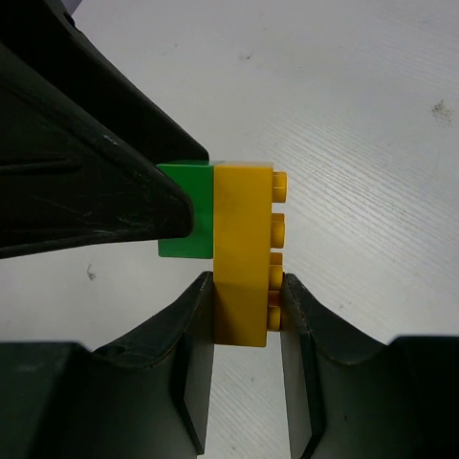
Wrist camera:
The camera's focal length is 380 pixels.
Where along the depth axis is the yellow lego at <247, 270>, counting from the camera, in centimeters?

12.6 centimeters

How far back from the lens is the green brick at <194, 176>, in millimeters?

123 millimeters

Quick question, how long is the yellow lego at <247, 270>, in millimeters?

64 millimeters

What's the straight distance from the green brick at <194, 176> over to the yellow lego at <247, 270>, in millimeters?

35 millimeters

